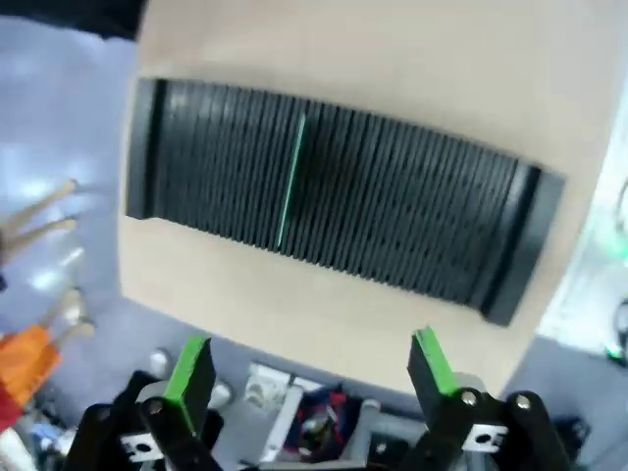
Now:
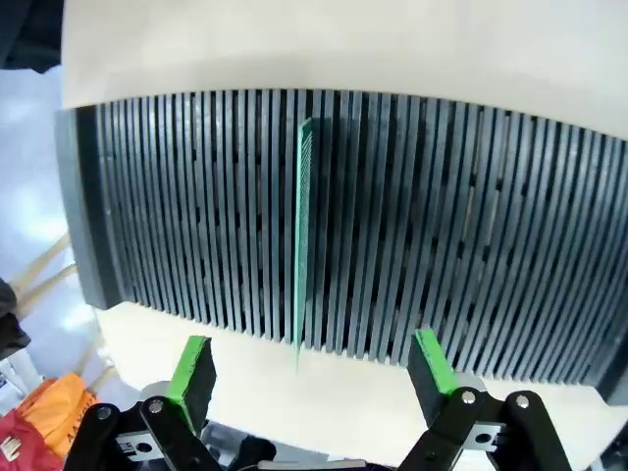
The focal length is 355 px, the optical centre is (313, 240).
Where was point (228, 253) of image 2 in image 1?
[241, 188]
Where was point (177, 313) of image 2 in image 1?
[195, 226]
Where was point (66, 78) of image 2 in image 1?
[143, 55]
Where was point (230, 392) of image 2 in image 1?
[216, 297]
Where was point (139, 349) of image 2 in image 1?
[150, 262]
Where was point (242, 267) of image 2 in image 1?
[249, 197]
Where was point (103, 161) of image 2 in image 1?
[167, 117]
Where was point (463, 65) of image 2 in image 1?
[397, 98]
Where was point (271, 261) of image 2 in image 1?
[268, 195]
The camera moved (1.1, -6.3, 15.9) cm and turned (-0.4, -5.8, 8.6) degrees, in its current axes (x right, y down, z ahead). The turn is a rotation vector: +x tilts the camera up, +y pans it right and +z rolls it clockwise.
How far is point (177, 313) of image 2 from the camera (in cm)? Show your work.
Match in image 1: (195, 226)
Lens distortion: too large to triangulate
Estimated depth ≈ 28.5 cm
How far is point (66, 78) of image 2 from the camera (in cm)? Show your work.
Match in image 1: (143, 55)
Lens distortion: too large to triangulate
Estimated depth ≈ 25.9 cm
